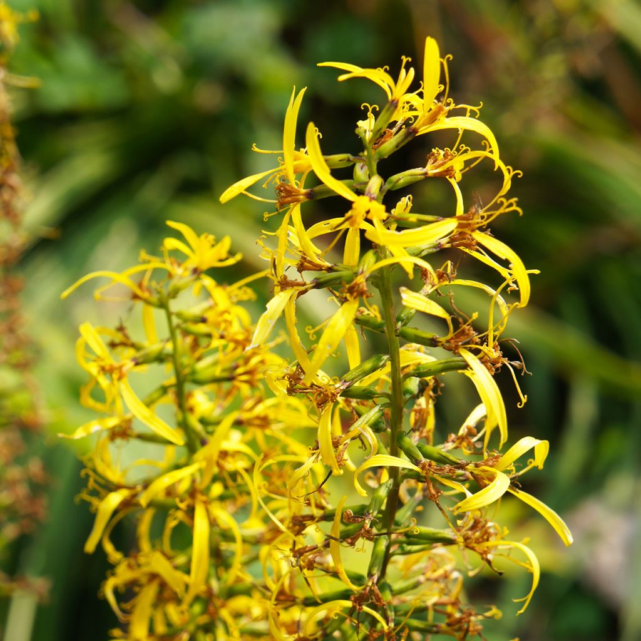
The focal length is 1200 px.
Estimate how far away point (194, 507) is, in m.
0.255
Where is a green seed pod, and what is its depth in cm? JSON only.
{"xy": [437, 367], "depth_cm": 21.8}
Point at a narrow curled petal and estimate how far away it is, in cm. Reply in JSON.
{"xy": [198, 551], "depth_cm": 24.2}
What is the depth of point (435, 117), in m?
0.223
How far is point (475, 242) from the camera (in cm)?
22.2
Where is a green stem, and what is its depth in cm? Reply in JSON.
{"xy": [394, 399], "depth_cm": 21.8}
